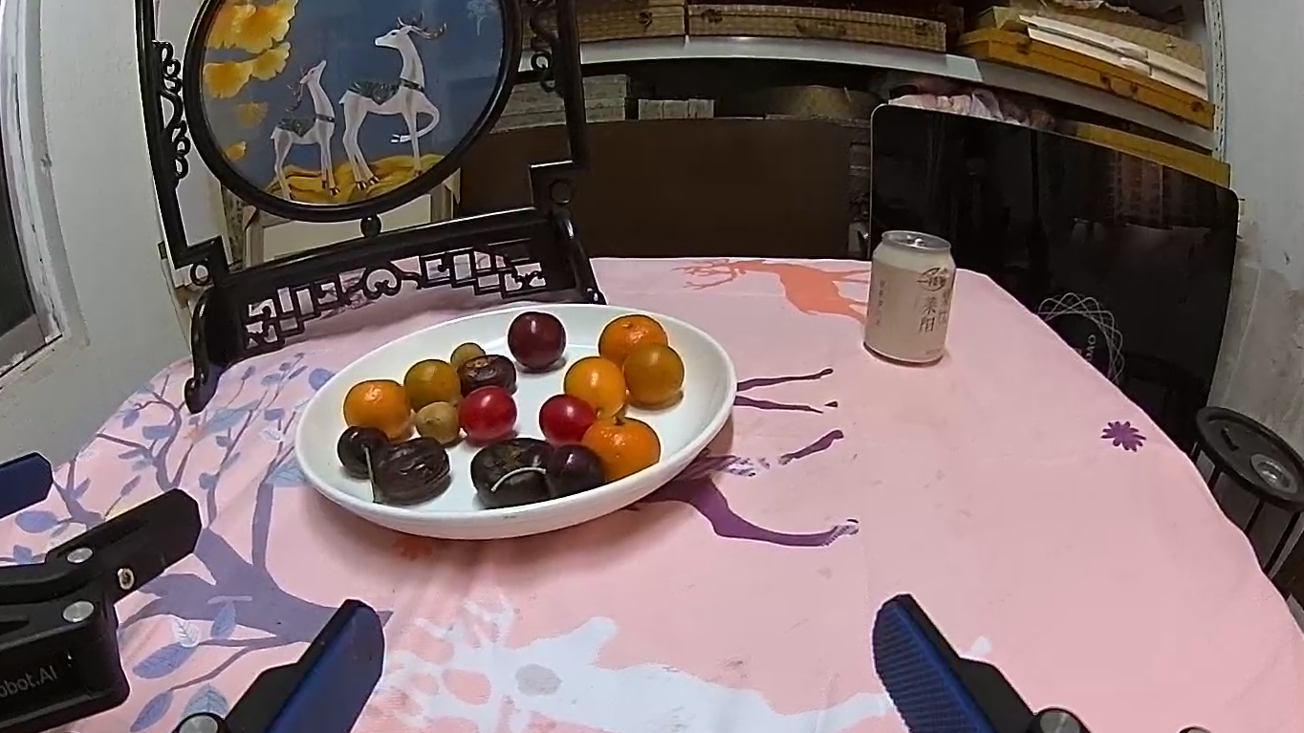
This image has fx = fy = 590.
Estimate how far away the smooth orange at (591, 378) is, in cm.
34.5
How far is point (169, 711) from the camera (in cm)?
17.2
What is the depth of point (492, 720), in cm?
18.6
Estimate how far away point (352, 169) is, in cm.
43.6
